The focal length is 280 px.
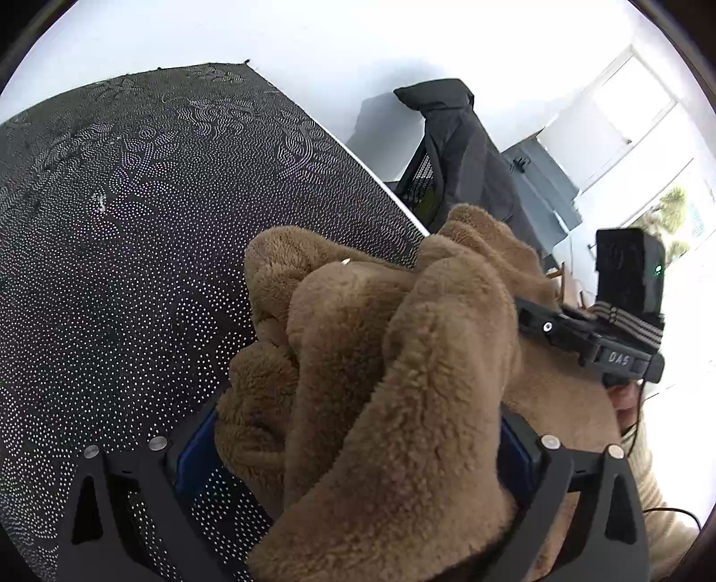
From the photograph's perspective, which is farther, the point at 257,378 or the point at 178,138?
the point at 178,138

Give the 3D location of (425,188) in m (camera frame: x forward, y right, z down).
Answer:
(0.738, 0.210, -0.340)

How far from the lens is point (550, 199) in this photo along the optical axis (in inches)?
88.87

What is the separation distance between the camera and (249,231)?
0.647ft

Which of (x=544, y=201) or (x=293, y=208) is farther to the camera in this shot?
(x=544, y=201)

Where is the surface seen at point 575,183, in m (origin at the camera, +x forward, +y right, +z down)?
(2.223, 2.611, -1.422)

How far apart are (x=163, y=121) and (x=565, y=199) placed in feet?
11.304

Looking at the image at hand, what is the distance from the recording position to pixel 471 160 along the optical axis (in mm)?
624

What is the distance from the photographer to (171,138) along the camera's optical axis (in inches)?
8.04

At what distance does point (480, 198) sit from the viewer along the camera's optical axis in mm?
669

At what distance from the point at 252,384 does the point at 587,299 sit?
3915mm

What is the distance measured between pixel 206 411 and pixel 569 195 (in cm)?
356.5

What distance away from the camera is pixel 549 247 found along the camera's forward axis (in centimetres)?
226.0

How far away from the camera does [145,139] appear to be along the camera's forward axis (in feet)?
0.618

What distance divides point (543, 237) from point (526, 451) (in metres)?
2.974

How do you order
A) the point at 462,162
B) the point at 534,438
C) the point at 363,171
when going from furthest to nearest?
1. the point at 462,162
2. the point at 363,171
3. the point at 534,438

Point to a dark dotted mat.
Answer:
(134,246)

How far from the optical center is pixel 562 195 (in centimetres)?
225.3
